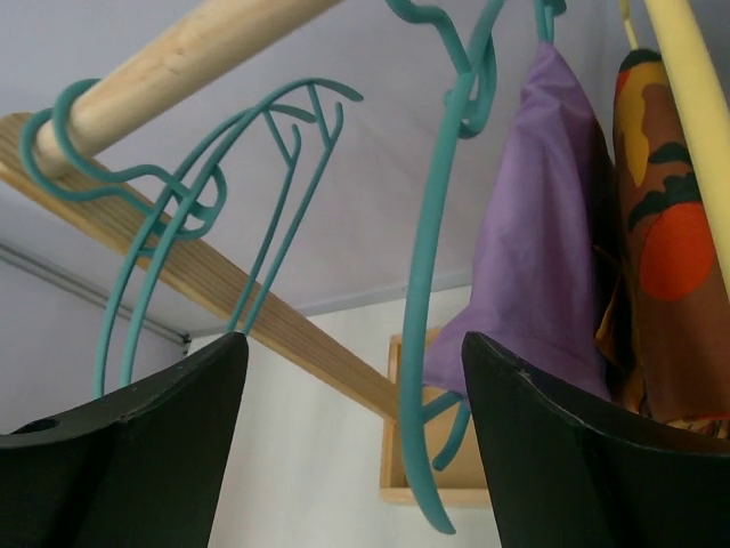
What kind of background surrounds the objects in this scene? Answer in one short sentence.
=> The background is plain, with pale greyish walls and a white surface below.
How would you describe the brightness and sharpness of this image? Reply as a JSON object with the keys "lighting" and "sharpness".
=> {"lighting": "dim and soft", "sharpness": "slightly soft and grainy"}
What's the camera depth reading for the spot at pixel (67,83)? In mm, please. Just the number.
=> 505
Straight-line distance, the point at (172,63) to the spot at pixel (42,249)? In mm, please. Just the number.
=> 820
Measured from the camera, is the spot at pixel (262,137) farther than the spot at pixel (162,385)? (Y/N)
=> Y
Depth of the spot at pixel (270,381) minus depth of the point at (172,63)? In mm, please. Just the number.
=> 658
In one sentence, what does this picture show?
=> A gripper's two black fingers are in front of a wooden rack with teal hangers, a purple garment and a colourful patterned fabric item hanging up.
